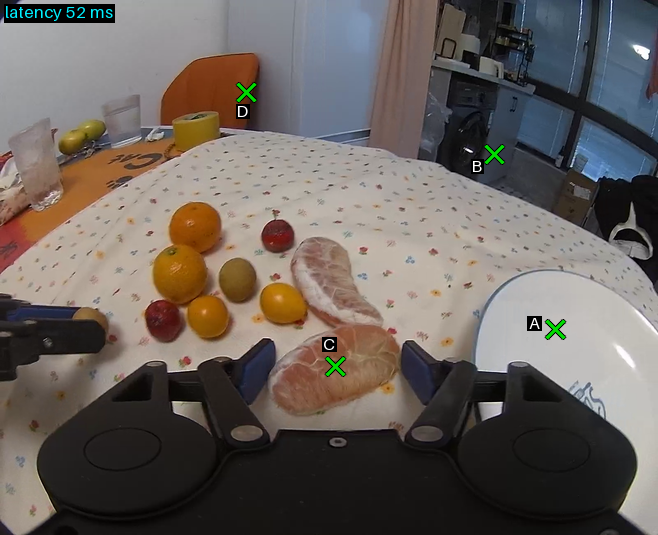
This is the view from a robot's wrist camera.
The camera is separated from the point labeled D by 831 mm.
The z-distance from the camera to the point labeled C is 133 mm.
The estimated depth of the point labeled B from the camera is 1908 mm.
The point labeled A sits 171 mm from the camera.
